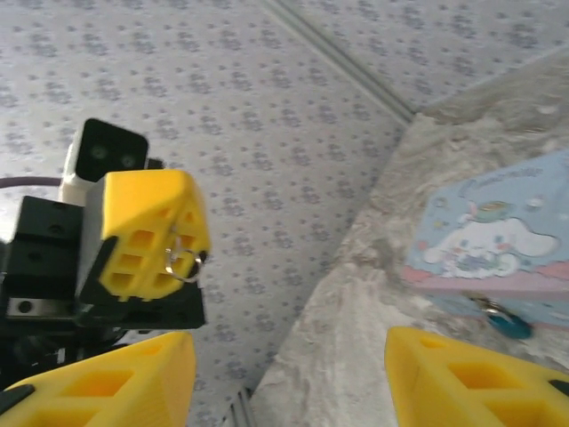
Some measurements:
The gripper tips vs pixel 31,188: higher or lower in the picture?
Lower

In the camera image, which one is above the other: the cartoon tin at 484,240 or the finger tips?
The cartoon tin at 484,240

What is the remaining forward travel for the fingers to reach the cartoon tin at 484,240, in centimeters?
Around 19.3 cm

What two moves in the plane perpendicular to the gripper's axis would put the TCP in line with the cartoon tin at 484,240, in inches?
Right by 6.9 in; down by 3.1 in

